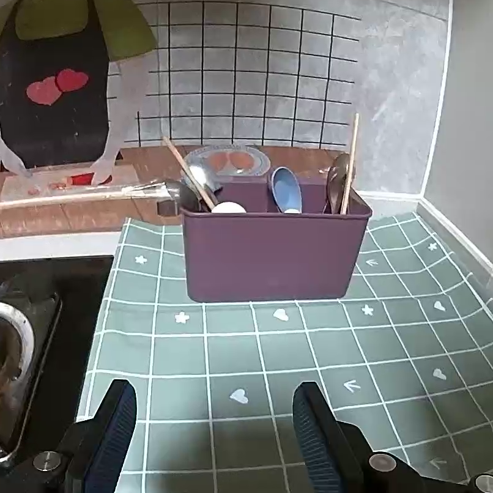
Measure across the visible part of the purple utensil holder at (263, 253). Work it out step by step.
True size ≈ 18.0 cm
Opposite edges: (183, 241), (363, 236)
Size in the image = √((363 − 183)² + (241 − 236)²) = 180 px
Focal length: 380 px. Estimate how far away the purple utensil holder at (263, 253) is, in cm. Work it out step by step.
Distance = focal length × true size / size in the image = 380 × 18.0 / 180 = 38.0 cm
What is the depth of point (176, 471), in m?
0.247
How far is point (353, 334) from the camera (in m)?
0.361
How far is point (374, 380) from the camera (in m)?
0.314
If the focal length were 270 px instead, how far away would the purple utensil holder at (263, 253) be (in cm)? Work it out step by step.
Distance = focal length × true size / size in the image = 270 × 18.0 / 180 = 27.0 cm
